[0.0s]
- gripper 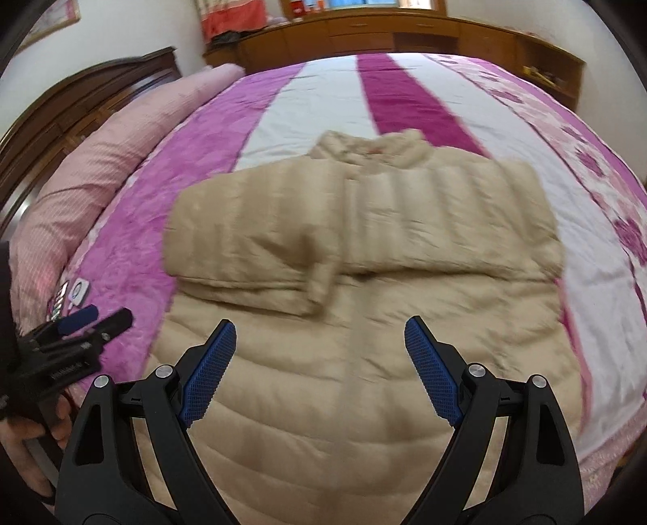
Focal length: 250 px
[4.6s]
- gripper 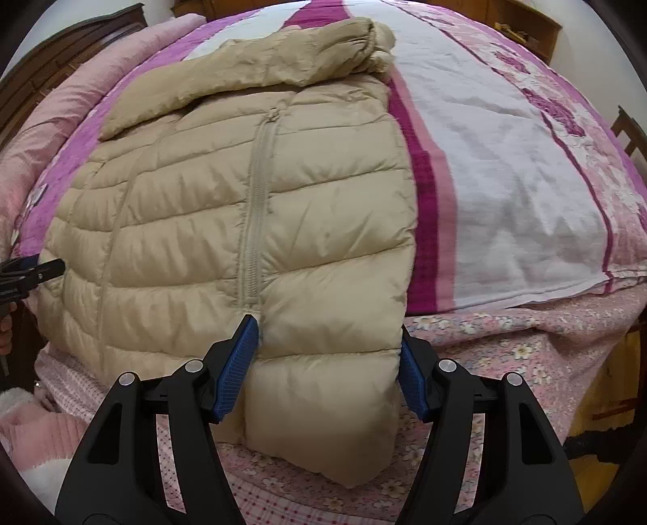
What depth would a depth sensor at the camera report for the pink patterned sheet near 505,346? 11.8 centimeters, roughly.
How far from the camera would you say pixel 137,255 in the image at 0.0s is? Somewhere near 36.1 centimeters.
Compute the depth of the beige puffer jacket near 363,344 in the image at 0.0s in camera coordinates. Close to 18.4 centimeters.
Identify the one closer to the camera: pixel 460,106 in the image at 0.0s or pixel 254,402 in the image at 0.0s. Pixel 254,402 in the image at 0.0s is in front.
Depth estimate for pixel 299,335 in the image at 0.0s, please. Estimated at 20.0 centimeters.
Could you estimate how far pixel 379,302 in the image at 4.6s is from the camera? Looks like 10.1 centimeters.
